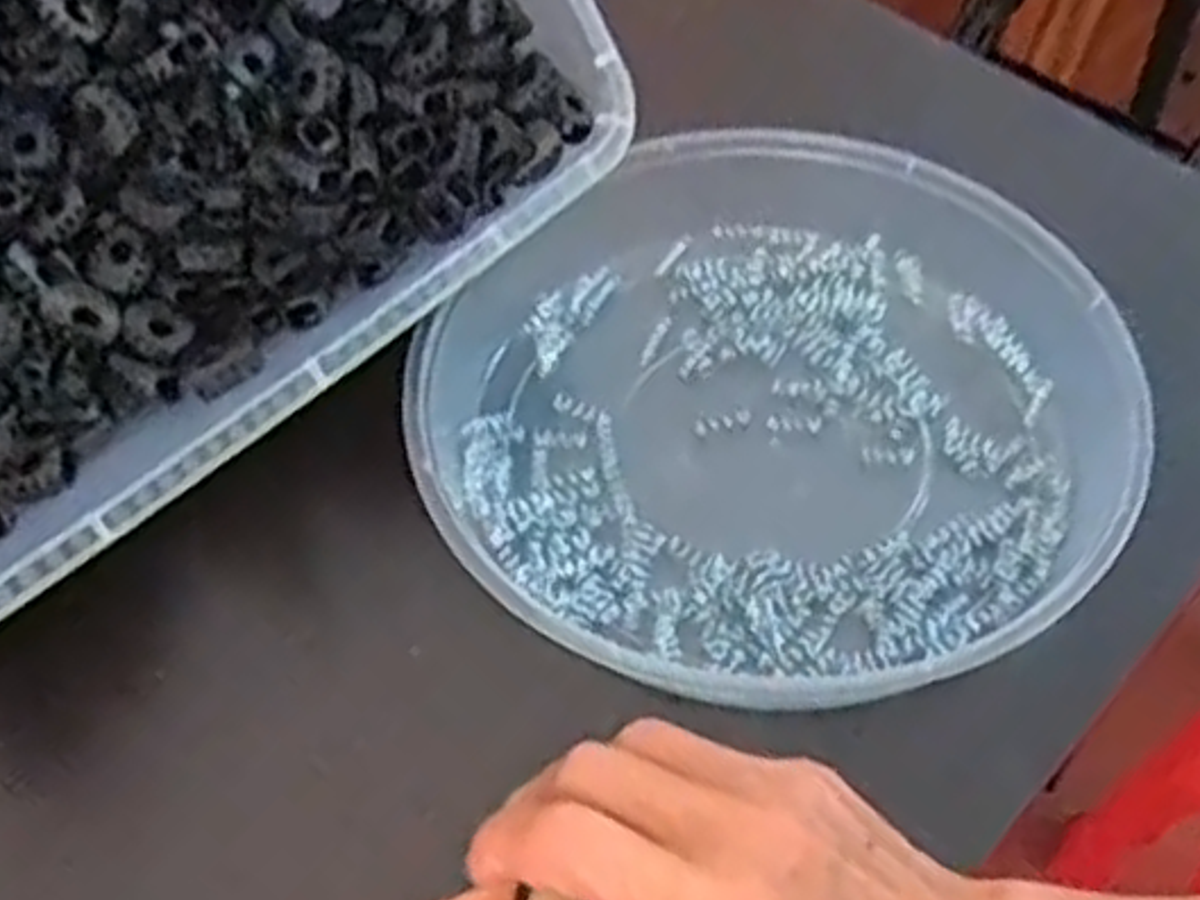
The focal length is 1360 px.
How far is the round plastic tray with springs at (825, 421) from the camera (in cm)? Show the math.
Opposite edges: (403, 421), (1155, 421)
Real size ≈ 25.1 cm
Apparent size = 1155 − 403 = 752 px
Distance = focal length × real size ÷ apparent size = 1360 × 25.1 ÷ 752 = 45.4 cm
